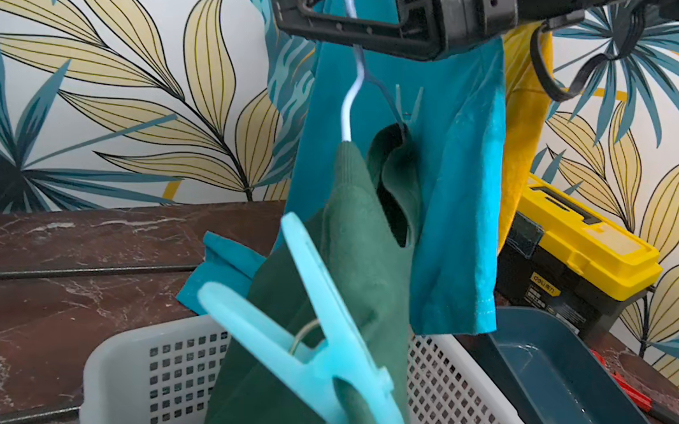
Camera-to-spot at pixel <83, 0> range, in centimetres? 59.9 centimetres or so.
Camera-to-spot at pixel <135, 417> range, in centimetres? 39.5 centimetres or so.
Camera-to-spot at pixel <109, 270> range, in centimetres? 59.2 centimetres or so.
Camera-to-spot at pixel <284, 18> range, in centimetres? 21.0 centimetres or so.
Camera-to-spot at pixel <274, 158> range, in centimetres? 85.9 centimetres or so.
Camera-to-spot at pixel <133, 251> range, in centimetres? 64.5 centimetres or so.
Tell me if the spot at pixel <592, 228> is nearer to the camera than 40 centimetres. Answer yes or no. No
